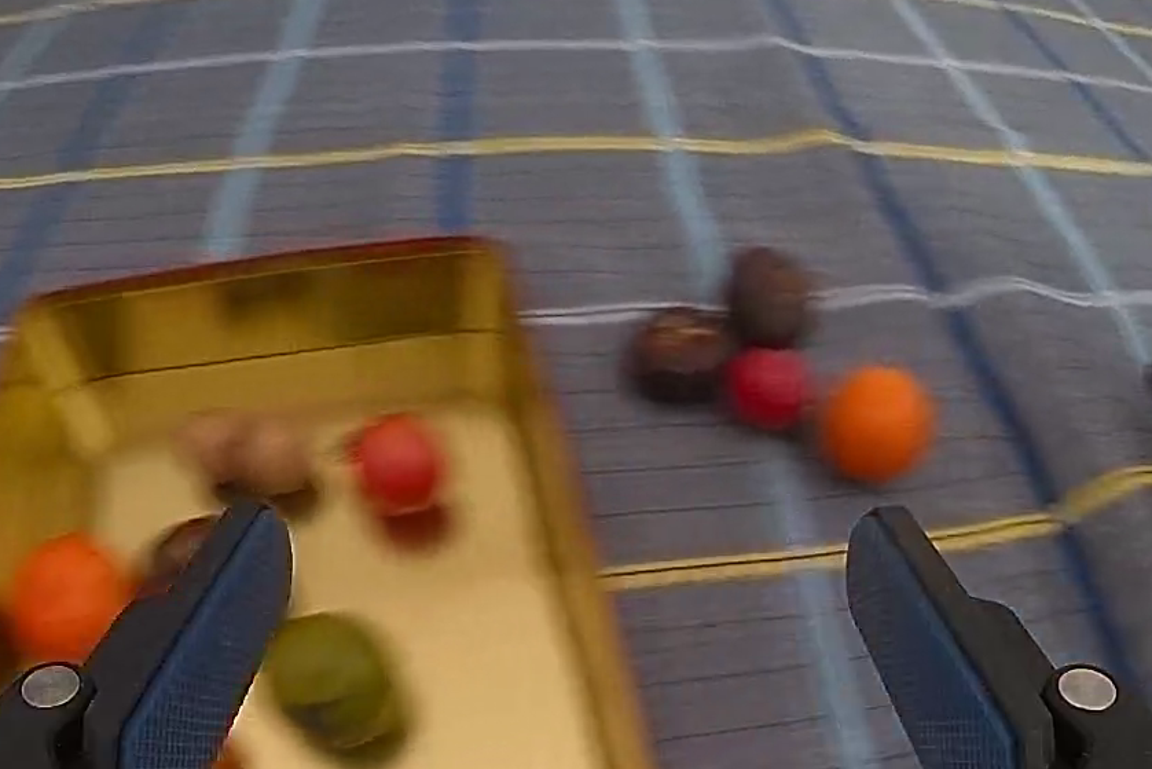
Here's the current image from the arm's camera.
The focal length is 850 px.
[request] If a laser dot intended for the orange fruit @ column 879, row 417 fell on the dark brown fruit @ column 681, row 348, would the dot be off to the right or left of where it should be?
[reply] left
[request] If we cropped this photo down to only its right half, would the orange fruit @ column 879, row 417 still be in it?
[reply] yes
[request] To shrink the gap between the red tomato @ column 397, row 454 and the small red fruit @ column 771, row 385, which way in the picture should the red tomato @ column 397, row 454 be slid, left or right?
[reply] right
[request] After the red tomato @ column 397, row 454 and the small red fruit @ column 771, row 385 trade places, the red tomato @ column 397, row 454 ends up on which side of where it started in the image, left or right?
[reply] right
